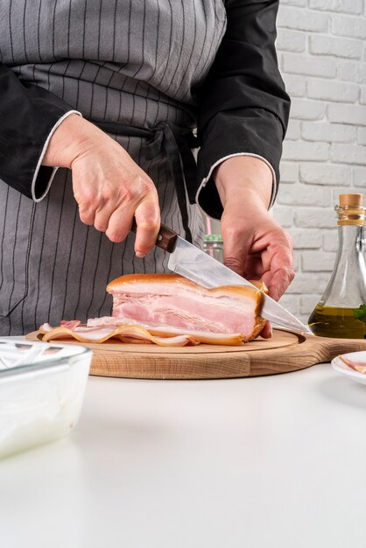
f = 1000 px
Along the viewing direction, how far away is the kitchen knife at (x=218, y=276) (meters)? Leave out the unit.
1.29
How far off is pixel (x=71, y=73) from whoever took this picture (meters)? Leave out the unit.
1.40
What's the depth to pixel (x=15, y=90) (meters)? Leave out the unit.
1.32
Depth of pixel (x=270, y=108) from the viewer (meters)? Leave out the unit.
1.52
how far is the kitchen knife at (x=218, y=276) from pixel (x=71, y=73) in real life
Use meters. Leave out the unit.
0.36
